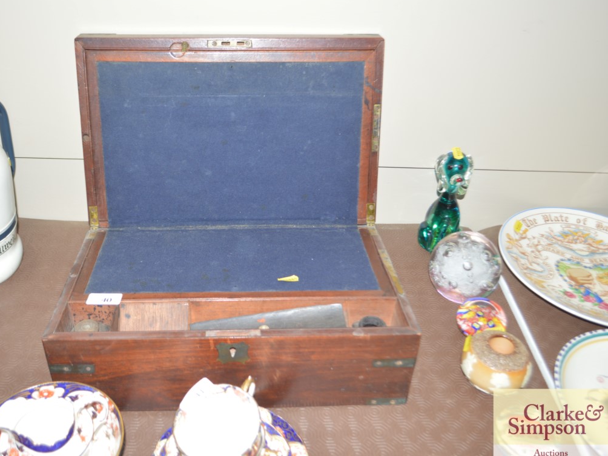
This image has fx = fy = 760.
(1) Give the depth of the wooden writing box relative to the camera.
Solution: 98.7cm.
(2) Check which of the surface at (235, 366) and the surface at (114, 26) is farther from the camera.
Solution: The surface at (114, 26) is further away.
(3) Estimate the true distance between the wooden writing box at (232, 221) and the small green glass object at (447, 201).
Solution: I get 27.7cm.
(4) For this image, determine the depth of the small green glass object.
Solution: 98.1cm or so.
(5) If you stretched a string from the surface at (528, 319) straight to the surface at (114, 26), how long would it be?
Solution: About 61.5cm, straight-line.
